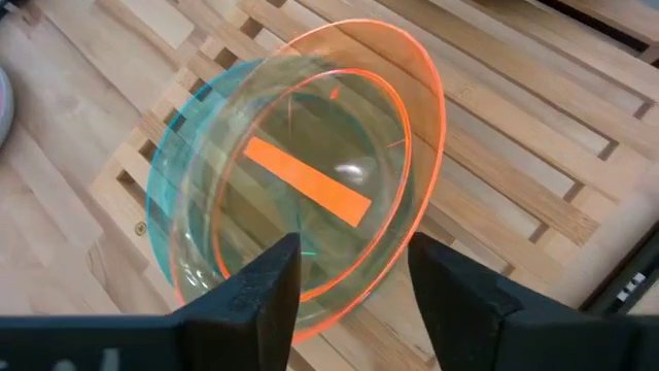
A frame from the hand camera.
In this image, pixel (x=88, y=241) is behind pixel (x=551, y=40) by roughly 24.5 centimetres.
The image puts pixel (x=99, y=143) at a depth of 44.9 centimetres.
The estimated depth of pixel (x=88, y=162) from the camera is 44.8 centimetres.
Seen from the camera, pixel (x=600, y=200) lies at a depth of 16.3 centimetres.
The 3D distance between pixel (x=551, y=40) and pixel (x=600, y=200) comes to 8.9 centimetres.
